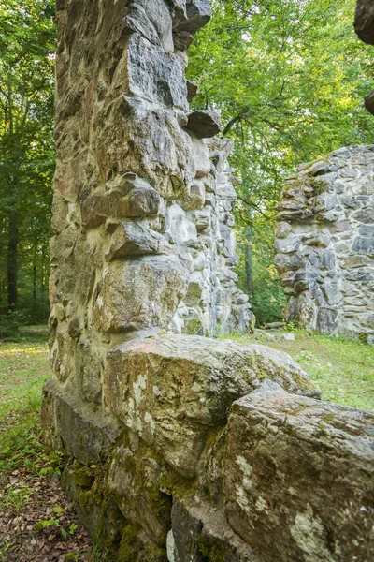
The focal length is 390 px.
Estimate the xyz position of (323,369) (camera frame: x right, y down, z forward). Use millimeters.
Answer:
(1348, 869, 3809)

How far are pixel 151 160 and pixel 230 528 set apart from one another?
165cm

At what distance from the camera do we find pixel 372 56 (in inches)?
449

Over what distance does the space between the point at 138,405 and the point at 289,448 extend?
0.81 metres

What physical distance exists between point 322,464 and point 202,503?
1.68 feet

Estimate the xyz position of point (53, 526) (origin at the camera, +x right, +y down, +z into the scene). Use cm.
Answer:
(-66, 121, 191)

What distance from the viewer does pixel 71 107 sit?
287 cm

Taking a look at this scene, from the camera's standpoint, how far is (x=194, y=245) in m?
3.31

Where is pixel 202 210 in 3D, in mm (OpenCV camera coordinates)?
(171, -784, 4301)

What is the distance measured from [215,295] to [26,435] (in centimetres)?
347

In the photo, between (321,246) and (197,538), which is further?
(321,246)

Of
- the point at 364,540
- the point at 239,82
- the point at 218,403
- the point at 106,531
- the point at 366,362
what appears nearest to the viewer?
the point at 364,540

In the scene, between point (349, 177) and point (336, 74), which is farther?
point (336, 74)

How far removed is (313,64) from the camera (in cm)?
910

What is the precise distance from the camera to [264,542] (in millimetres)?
966

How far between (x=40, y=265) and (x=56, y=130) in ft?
39.8

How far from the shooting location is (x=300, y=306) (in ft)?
21.4

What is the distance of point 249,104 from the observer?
945 centimetres

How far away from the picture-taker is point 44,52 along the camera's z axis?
330 inches

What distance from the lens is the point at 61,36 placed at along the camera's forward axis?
10.6 feet

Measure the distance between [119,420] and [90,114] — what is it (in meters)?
1.88

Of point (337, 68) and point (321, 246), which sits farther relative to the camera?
point (337, 68)

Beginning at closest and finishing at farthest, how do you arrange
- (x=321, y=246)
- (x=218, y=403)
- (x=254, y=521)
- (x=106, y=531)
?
1. (x=254, y=521)
2. (x=218, y=403)
3. (x=106, y=531)
4. (x=321, y=246)
